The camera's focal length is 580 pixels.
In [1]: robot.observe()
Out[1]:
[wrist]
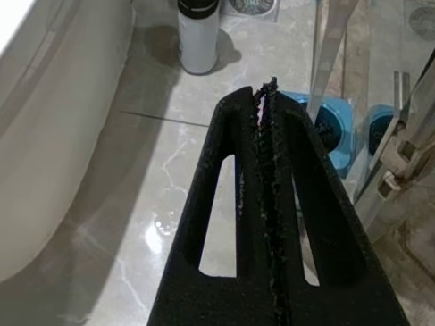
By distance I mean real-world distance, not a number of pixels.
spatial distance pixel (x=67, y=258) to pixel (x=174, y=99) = 29.6 cm
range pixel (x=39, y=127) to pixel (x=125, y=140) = 19.7 cm
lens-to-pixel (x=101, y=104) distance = 84.7 cm
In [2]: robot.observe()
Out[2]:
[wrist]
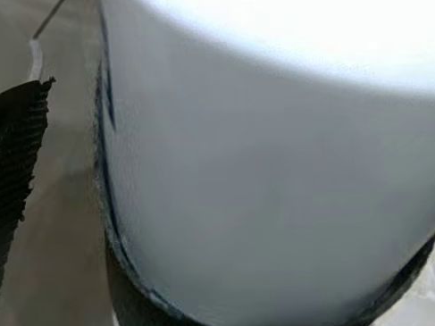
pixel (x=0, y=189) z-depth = 9.8 cm
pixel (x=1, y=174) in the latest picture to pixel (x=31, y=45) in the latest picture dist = 23.4 cm
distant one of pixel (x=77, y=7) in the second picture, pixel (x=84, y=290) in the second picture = pixel (x=77, y=7) in the second picture
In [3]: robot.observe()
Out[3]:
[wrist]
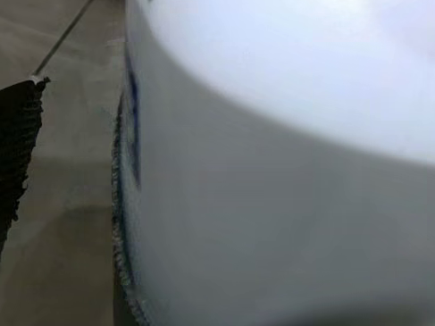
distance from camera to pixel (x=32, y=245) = 26.8 cm
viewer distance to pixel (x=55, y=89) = 31.9 cm
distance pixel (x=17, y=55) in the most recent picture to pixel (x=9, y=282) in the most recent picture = 13.8 cm
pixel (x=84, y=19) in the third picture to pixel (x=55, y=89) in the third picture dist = 5.9 cm
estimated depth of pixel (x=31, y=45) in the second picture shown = 31.2 cm
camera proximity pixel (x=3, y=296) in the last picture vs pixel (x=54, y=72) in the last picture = pixel (x=3, y=296) in the last picture
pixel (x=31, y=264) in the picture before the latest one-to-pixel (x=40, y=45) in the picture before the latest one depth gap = 6.1 cm
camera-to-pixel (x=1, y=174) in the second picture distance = 9.7 cm
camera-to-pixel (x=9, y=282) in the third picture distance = 25.7 cm
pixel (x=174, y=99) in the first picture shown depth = 90.5 cm
